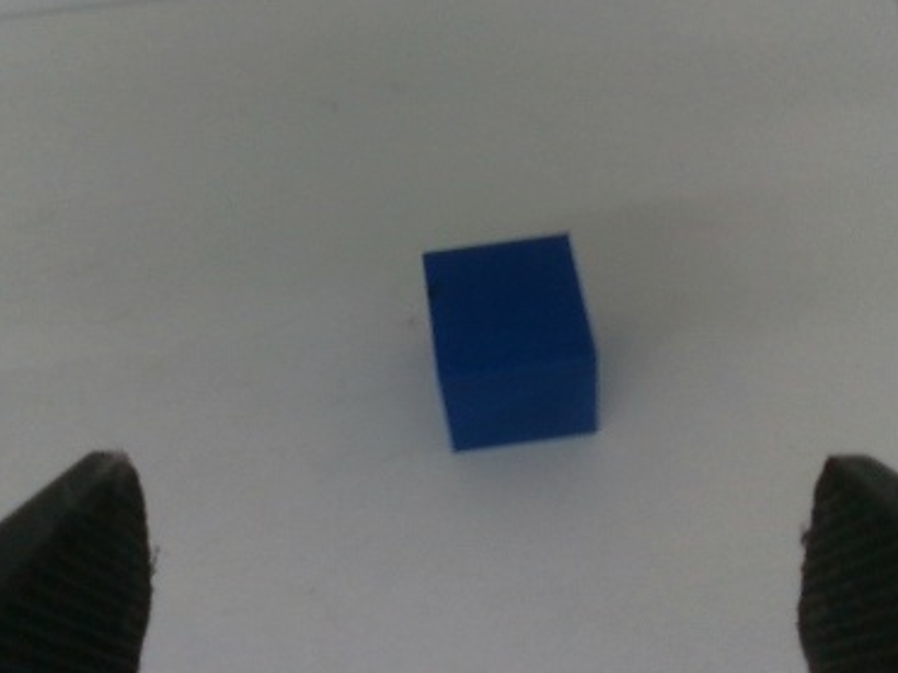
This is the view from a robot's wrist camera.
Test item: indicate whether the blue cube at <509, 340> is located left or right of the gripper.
Right
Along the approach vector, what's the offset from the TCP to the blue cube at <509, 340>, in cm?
Roughly 21.0 centimeters
